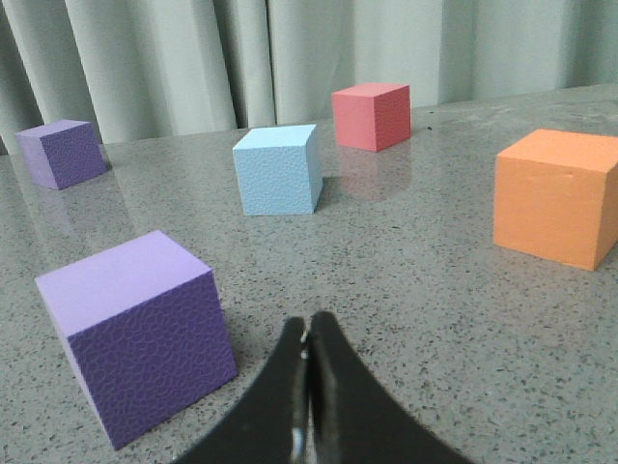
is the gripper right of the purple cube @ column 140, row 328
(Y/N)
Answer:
Y
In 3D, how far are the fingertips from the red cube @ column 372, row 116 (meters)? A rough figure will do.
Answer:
0.41 meters
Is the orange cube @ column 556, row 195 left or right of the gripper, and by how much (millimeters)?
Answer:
137 millimeters to the right
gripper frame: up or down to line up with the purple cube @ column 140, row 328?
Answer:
down
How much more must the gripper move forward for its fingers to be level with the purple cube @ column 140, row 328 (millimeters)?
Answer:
67 millimeters
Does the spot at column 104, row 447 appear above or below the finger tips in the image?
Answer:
below
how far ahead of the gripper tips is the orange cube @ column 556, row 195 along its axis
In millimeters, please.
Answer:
161 millimeters
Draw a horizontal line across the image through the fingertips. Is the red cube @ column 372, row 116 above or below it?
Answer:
above
